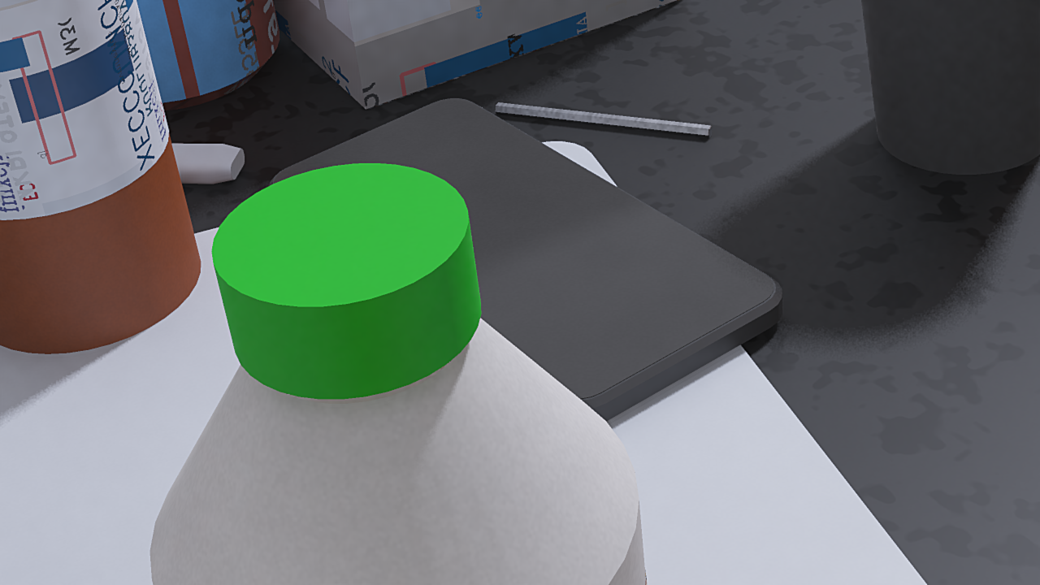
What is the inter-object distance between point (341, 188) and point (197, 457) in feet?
0.130

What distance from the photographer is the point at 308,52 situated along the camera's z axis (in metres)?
0.560

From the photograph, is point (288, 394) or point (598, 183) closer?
point (288, 394)

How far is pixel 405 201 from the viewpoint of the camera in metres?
0.209

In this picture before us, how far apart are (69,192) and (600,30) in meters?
0.201

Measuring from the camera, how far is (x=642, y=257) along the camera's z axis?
0.434m

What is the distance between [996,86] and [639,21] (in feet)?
0.467

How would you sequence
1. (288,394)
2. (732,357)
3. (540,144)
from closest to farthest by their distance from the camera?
(288,394), (732,357), (540,144)

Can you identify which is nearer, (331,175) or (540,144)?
(331,175)

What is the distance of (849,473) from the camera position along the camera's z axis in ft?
1.236

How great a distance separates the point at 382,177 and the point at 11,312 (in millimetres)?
247

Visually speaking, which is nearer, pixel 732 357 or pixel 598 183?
pixel 732 357

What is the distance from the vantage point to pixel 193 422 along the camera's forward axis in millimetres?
412

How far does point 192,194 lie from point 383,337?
31.5 cm

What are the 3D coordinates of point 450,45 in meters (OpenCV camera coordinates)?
(-0.021, -0.075, 0.532)

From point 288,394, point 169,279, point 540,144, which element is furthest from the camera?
point 540,144

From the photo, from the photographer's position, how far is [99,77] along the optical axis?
1.339 feet

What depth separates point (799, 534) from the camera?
361 mm

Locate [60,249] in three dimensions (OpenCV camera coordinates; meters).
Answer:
(-0.110, -0.010, 0.423)

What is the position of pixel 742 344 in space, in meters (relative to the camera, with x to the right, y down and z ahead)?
(0.052, 0.012, 0.417)

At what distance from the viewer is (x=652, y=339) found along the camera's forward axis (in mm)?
406

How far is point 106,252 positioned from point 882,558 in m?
0.198

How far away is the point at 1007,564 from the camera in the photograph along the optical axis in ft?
1.149
